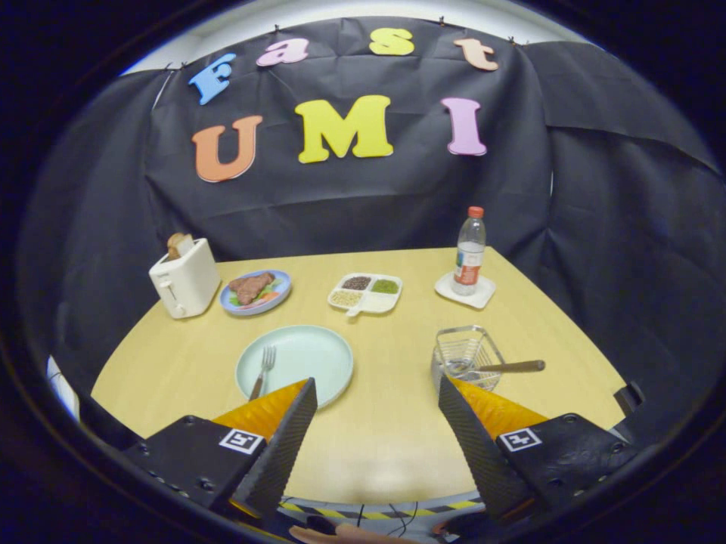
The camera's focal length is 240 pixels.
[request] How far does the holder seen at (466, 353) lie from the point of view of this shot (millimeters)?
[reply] 339 millimetres
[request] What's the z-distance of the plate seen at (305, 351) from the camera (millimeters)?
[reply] 410 millimetres
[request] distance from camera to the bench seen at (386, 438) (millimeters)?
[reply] 240 millimetres
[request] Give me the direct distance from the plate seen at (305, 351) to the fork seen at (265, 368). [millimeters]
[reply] 83 millimetres
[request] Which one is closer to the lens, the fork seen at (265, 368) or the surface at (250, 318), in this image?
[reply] the fork seen at (265, 368)
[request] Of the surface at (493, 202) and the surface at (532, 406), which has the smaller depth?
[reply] the surface at (532, 406)
